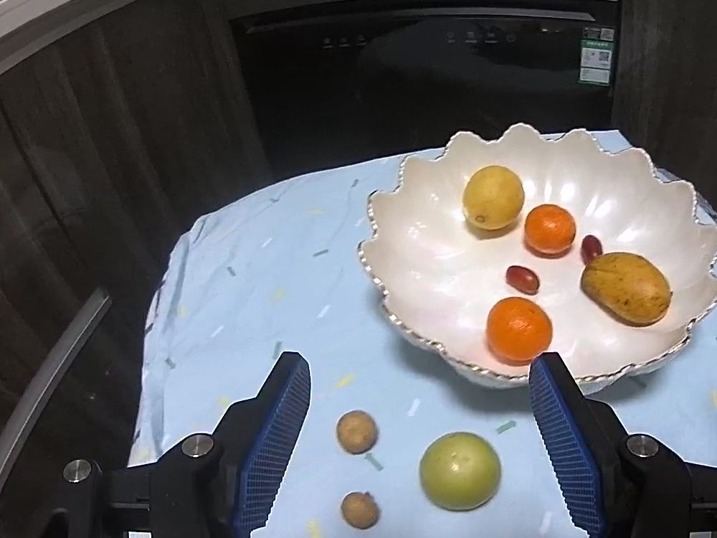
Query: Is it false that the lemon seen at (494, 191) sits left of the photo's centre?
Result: yes
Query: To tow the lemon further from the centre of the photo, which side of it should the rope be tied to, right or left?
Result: right
